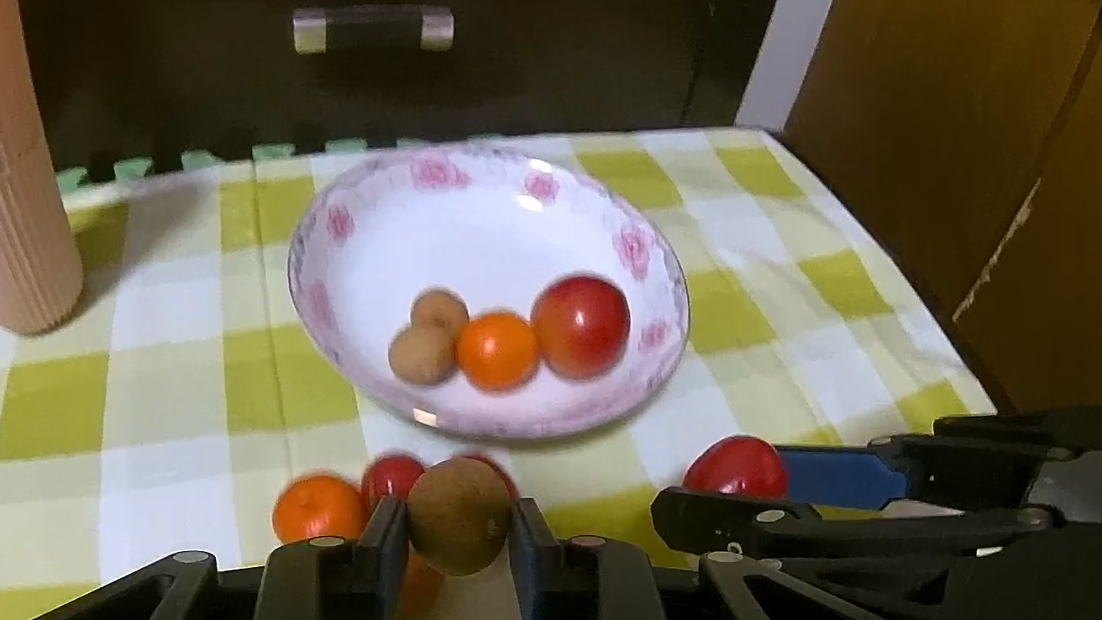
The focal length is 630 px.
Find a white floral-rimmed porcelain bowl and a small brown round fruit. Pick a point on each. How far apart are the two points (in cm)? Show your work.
White floral-rimmed porcelain bowl: at (482, 223), depth ≈ 32.7 cm
Small brown round fruit: at (422, 356), depth ≈ 24.5 cm
Gap across the image ≈ 7.6 cm
Depth gap = 32.7 − 24.5 = 8.2 cm
Distance = √(gap across the image² + depth gap²) = √(7.6² + 8.2²) = 11.2 cm
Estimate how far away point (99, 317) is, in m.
0.27
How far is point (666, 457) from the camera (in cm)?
26.1
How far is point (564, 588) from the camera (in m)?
0.10
